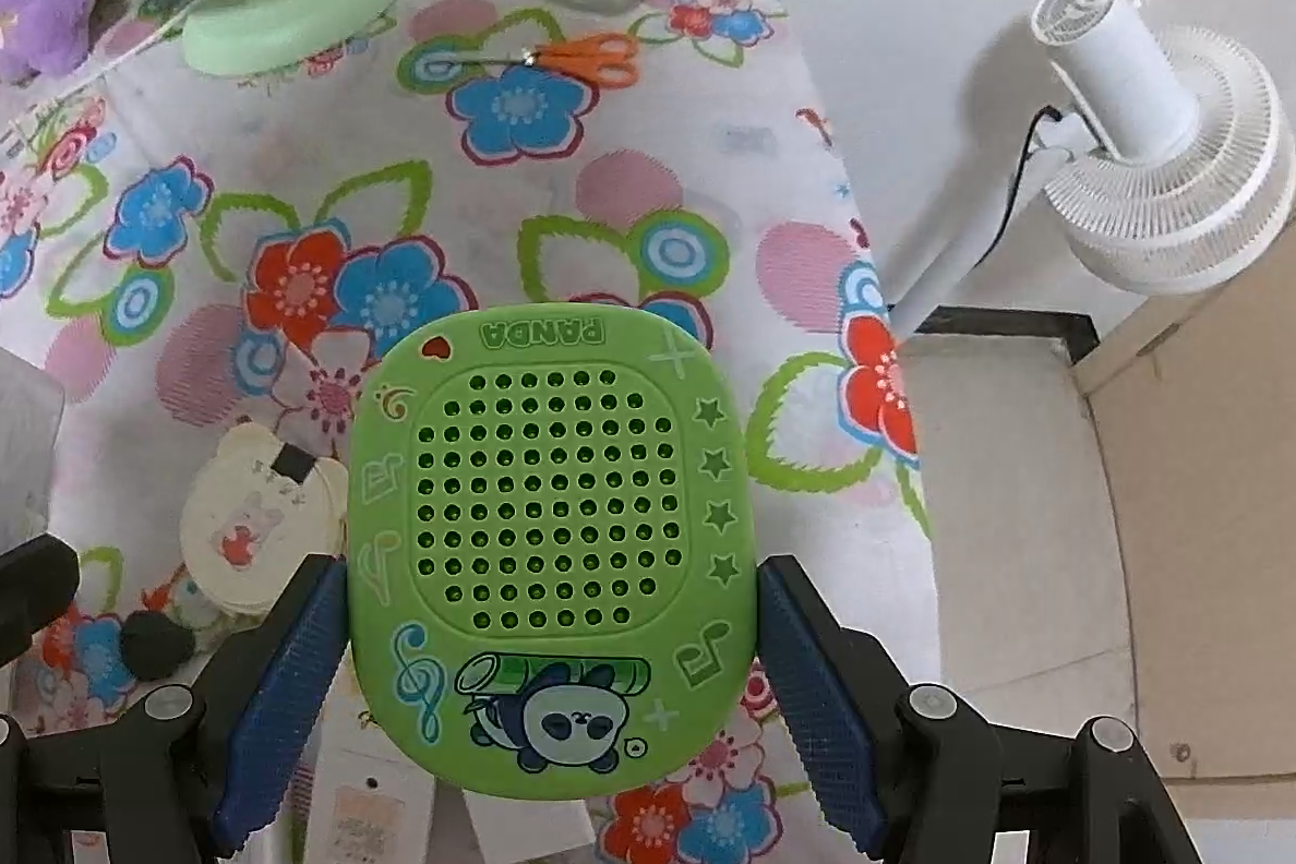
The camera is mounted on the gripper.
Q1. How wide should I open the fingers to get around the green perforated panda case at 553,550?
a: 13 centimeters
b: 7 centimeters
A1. b

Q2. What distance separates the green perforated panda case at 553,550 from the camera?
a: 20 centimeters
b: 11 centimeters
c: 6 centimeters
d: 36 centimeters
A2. b

